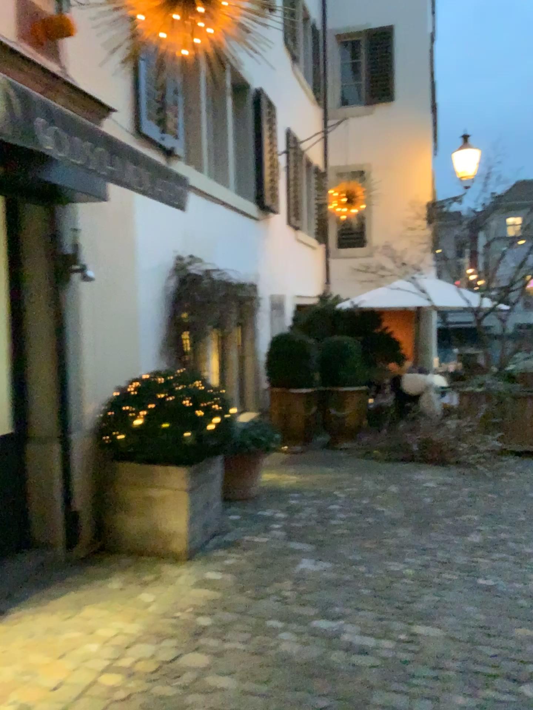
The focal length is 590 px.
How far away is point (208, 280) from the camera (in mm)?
4801

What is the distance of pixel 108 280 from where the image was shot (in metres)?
3.97

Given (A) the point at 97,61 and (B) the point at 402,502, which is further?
(B) the point at 402,502

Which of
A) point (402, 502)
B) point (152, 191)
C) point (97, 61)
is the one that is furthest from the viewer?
point (402, 502)

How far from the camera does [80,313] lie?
3.65 metres

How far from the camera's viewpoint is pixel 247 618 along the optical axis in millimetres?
2785

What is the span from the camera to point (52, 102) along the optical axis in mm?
2535

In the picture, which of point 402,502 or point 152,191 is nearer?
point 152,191

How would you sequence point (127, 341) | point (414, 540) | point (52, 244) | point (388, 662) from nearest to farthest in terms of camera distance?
point (388, 662) → point (52, 244) → point (414, 540) → point (127, 341)

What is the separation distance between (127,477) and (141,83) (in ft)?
9.10

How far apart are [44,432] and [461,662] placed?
246 cm

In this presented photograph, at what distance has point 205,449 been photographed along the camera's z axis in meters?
3.64

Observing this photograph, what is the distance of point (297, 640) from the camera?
102 inches

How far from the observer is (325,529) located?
411cm

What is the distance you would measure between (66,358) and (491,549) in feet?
9.52

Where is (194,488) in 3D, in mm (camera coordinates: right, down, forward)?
(-445, 883, 3711)

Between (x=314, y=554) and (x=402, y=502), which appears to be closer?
(x=314, y=554)

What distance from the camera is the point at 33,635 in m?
2.56

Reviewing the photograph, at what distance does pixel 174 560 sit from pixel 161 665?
115cm

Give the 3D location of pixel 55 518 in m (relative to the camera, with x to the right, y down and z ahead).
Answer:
(-1.22, 1.00, 3.46)

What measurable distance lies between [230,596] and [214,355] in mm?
2226

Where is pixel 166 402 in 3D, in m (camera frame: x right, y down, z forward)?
(-0.60, 0.33, 3.60)

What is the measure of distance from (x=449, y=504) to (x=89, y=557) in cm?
284
